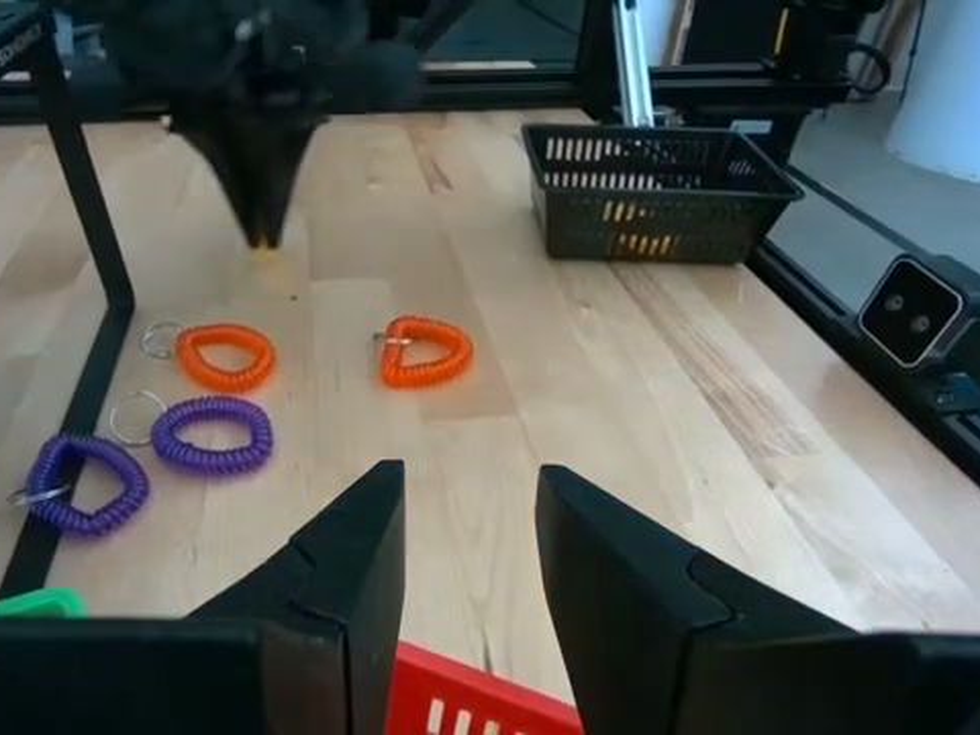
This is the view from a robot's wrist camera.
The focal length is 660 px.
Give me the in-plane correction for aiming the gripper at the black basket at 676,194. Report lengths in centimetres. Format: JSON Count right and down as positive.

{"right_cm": 14.9, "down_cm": -2.2}

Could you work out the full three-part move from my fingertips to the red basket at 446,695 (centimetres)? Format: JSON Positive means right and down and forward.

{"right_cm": 0.0, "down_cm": 7.0, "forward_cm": 2.4}

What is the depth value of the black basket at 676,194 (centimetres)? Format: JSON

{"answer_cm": 38.7}

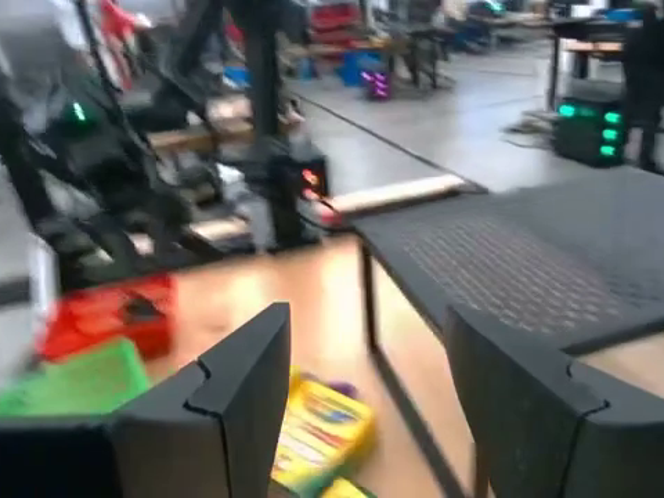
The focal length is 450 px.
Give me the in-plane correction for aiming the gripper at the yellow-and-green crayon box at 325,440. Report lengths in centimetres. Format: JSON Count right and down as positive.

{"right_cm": -1.5, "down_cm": 21.6}

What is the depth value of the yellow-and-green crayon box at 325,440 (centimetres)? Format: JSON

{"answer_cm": 35.9}

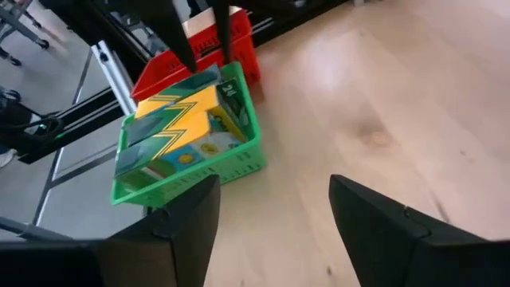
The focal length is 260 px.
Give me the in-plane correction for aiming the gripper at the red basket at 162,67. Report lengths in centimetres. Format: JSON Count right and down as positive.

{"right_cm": -14.2, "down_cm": -2.6}

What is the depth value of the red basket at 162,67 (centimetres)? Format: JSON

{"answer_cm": 36.9}

